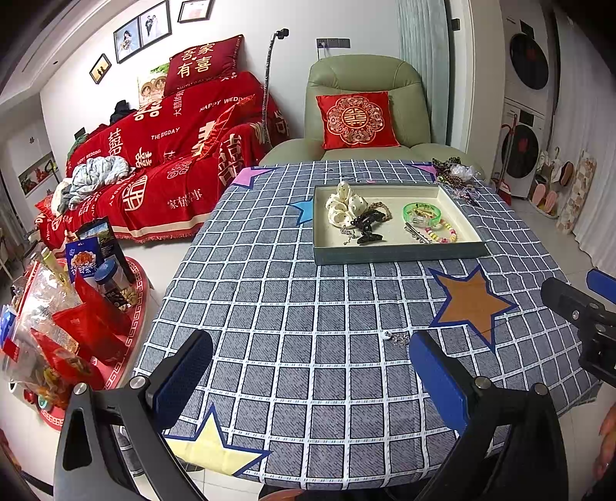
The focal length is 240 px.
Question: I want to know how far the red side table at (140, 283) is from the camera. [cm] Digits only.
Answer: 66.1

Question: Estimate how far from the lens the red-covered sofa at (162, 155) is. [cm] Digits only.
Answer: 146.3

Question: the cream scrunchie at (345, 204) vs the shallow grey tray at (396, 256), which is further away
Answer: cream scrunchie

Question: So how far away from us is the green armchair at (365, 74) in this picture? [cm] Digits only.
Answer: 108.1

Question: From where this photo was taken, how far away is point (253, 106)? [cm] Digits only.
Answer: 110.8

Question: What distance is there between the red side table at (140, 283) and the shallow grey tray at (396, 256)? [cm] Digits only.
Answer: 78.4

